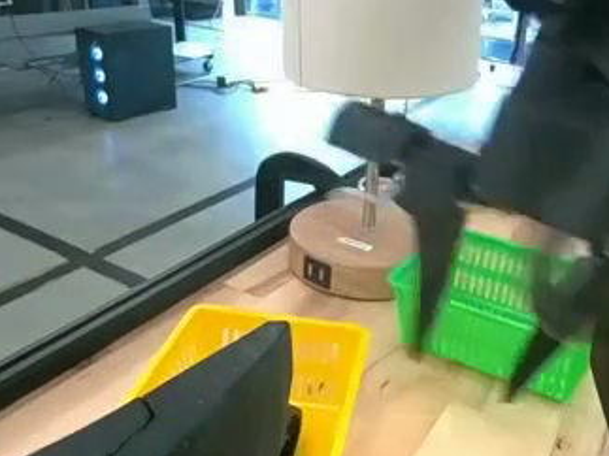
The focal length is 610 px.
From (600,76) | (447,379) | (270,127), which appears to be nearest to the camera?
(600,76)

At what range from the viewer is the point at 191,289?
51.1cm

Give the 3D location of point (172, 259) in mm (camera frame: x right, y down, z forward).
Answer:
(-461, 112, 2273)

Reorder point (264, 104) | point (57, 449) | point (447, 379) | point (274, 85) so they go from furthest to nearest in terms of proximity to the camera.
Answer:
point (274, 85) > point (264, 104) > point (447, 379) > point (57, 449)

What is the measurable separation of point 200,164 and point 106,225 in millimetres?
718

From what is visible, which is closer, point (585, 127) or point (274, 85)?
point (585, 127)

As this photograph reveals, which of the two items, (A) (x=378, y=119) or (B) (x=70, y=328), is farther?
(B) (x=70, y=328)

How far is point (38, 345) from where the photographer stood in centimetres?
42.5

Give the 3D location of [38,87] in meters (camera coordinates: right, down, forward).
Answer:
(-1.595, -0.854, 3.985)

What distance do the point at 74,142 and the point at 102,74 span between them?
45.1 centimetres

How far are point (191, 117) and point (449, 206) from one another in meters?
3.59

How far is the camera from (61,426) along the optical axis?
38.3 centimetres

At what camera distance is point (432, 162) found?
0.781 ft

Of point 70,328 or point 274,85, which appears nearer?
point 70,328

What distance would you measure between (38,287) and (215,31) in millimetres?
3246

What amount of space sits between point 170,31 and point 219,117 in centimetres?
55.8

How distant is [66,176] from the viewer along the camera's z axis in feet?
9.61

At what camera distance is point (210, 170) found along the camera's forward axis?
302.1 cm

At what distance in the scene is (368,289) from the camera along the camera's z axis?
49.9 cm

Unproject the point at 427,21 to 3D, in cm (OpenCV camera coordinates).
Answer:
(8.5, -14.2, 41.5)

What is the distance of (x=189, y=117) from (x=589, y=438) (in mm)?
3528

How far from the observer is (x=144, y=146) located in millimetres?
3313

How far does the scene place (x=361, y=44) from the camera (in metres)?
0.42
